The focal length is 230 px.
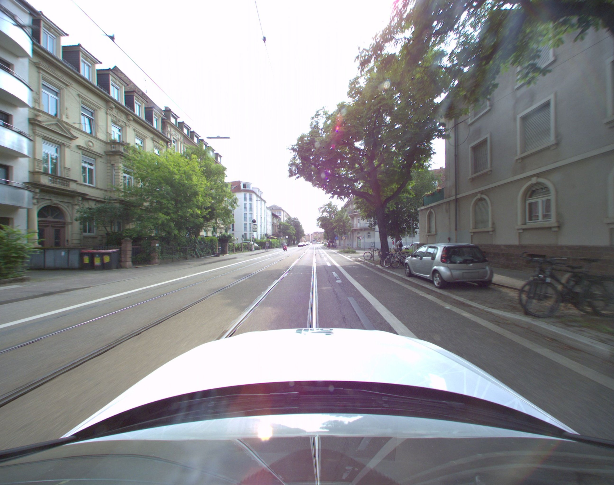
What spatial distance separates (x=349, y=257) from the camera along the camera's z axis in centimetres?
2414

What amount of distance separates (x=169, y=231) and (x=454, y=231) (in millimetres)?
21858

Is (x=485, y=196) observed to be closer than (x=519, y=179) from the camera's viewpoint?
No

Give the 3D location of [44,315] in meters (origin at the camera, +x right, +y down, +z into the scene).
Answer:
(-5.70, 1.58, 4.92)

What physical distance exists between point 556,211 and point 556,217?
211 mm

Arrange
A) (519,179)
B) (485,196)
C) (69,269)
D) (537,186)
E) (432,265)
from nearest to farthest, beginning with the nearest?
(432,265), (537,186), (519,179), (485,196), (69,269)

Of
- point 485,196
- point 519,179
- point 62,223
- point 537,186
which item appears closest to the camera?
point 537,186

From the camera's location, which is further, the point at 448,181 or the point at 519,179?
the point at 448,181

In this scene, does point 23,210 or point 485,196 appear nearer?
point 485,196

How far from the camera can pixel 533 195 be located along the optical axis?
9.90 meters

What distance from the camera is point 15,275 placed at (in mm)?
8652

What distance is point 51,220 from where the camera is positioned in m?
15.1

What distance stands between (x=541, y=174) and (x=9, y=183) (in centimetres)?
2642

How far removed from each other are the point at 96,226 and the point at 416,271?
75.6ft

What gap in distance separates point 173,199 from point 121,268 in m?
6.23

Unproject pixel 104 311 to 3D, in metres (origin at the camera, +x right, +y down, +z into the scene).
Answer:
(-4.69, 1.58, 5.22)

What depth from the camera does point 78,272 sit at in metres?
12.1

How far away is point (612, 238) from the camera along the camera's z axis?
693cm

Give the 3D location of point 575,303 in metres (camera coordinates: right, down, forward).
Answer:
(5.08, 1.18, 4.41)

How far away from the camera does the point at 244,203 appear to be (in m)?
62.6

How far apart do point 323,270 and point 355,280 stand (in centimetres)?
353

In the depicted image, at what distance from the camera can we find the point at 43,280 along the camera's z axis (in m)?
9.26

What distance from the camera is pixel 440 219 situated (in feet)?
53.6
